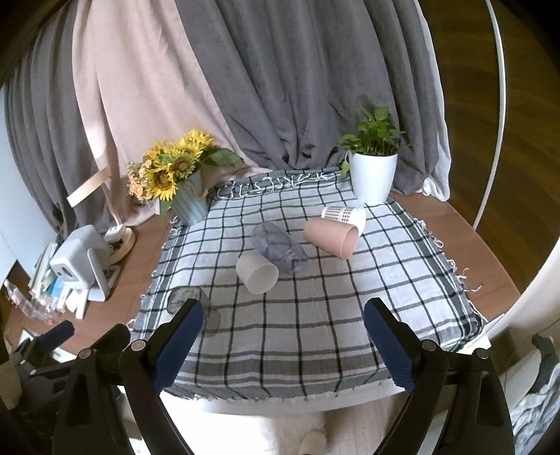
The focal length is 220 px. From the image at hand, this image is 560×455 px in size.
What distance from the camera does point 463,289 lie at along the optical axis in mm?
317

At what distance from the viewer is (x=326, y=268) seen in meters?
0.436

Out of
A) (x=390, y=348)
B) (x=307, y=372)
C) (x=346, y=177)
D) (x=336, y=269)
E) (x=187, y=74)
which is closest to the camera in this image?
(x=390, y=348)

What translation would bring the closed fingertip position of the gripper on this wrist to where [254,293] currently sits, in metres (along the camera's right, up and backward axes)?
(-0.055, -0.065, -0.271)

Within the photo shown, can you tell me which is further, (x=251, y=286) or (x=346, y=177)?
(x=346, y=177)

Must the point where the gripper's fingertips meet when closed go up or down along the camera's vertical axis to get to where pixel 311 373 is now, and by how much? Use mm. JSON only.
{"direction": "down", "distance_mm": 165}

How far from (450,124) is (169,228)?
959 mm

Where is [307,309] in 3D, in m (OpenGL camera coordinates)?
(0.043, -0.123, -0.371)

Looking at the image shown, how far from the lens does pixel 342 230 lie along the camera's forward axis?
412 mm

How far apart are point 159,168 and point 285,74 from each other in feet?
1.450

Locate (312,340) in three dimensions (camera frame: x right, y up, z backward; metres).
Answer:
(0.049, -0.162, -0.324)

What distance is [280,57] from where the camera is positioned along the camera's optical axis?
45.8cm

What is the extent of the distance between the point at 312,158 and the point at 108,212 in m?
0.881

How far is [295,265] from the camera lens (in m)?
0.420

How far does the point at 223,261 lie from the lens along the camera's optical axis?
49.4 centimetres

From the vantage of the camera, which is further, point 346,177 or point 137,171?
point 346,177

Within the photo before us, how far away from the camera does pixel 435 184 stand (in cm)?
56.3

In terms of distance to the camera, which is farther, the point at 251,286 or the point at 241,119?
the point at 241,119

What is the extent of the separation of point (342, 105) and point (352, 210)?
378mm

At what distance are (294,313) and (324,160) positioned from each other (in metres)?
0.504

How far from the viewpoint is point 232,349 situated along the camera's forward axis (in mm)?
329

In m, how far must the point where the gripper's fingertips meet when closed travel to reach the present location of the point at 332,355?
0.234

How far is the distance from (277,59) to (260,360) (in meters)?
0.728

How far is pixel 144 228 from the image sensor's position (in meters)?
0.698

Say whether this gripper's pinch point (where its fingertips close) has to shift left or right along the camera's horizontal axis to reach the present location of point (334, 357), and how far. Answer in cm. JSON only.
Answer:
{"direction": "right", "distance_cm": 7.9}

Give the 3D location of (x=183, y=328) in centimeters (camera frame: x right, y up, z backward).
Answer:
(-4.7, -4.1, -8.9)

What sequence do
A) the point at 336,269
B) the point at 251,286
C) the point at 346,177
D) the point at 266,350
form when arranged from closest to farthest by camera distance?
the point at 266,350, the point at 251,286, the point at 336,269, the point at 346,177
